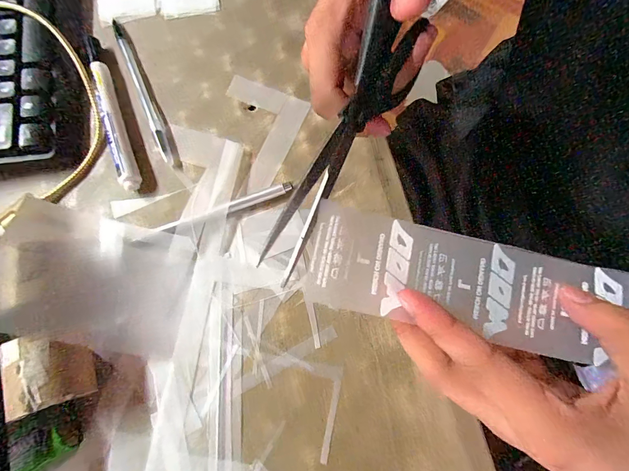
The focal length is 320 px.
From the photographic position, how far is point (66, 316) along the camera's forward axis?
20.2 cm

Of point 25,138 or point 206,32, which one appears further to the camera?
point 206,32

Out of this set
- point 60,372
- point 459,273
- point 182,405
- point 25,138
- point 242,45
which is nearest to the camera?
point 459,273

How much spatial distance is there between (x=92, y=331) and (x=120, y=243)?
6.0cm

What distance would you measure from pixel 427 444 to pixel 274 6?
36.7 centimetres

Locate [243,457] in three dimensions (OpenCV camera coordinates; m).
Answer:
(-0.045, 0.142, 0.206)

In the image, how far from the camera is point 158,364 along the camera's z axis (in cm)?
22.1

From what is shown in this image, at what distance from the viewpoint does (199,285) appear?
0.765ft

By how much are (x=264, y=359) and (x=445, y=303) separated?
127mm

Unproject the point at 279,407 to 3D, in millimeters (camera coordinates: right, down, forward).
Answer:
(-23, 114, 214)

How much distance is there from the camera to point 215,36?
0.284 m

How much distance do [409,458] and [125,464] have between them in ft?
0.594

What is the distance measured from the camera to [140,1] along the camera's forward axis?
294 millimetres

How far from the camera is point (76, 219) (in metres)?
0.224

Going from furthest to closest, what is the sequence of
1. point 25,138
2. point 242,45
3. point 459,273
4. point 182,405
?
point 242,45
point 25,138
point 182,405
point 459,273

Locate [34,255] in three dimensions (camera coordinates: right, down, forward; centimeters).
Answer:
(-17.7, 1.3, 20.3)

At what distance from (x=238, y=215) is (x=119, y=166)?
3.78 inches

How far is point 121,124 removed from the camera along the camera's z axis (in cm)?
25.4

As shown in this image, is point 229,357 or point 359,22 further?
point 229,357

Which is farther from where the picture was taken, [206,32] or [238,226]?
[206,32]

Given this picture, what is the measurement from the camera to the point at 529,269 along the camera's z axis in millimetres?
164

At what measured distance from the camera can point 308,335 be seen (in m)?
0.223

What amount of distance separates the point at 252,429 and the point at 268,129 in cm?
22.0
